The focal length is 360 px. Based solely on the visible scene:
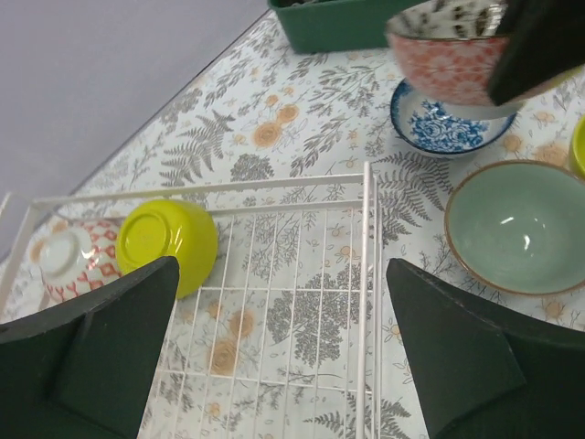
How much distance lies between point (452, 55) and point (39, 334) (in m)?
0.193

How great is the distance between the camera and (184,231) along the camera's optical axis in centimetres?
35.2

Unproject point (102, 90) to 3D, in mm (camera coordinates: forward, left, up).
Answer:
(522, 269, 195)

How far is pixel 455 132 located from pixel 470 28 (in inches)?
7.01

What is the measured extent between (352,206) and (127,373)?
32.7 cm

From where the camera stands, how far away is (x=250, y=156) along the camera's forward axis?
482 millimetres

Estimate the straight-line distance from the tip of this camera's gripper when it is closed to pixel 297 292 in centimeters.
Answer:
25.0

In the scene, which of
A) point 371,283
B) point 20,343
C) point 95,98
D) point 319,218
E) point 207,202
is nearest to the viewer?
point 20,343

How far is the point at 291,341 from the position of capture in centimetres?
37.3

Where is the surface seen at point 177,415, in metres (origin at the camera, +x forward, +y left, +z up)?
(0.380, 0.115, -0.206)

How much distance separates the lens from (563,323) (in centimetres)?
30.8

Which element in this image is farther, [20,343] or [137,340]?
[137,340]

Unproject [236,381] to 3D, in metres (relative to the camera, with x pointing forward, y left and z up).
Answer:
(0.376, 0.052, -0.167)

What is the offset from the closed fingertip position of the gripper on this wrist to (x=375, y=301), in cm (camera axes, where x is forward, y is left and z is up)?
(20.8, -9.1, -6.0)

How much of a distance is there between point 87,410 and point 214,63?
0.588 m

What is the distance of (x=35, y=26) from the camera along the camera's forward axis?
0.426 meters

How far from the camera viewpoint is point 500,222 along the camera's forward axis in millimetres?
332

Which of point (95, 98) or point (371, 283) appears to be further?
point (95, 98)

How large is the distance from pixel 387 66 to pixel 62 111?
1.492ft

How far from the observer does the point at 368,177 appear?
0.857 feet

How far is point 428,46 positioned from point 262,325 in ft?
1.007

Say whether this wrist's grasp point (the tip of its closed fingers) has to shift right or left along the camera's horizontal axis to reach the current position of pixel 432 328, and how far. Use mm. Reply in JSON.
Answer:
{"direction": "right", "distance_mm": 45}

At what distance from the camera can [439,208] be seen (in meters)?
0.378

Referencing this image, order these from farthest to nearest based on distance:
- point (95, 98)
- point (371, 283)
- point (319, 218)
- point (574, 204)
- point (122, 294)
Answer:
point (95, 98), point (319, 218), point (371, 283), point (574, 204), point (122, 294)

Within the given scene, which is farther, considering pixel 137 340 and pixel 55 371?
pixel 137 340

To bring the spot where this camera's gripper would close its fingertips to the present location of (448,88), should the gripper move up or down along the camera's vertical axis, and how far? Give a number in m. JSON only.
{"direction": "up", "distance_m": 0.088}

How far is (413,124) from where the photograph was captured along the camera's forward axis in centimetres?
40.3
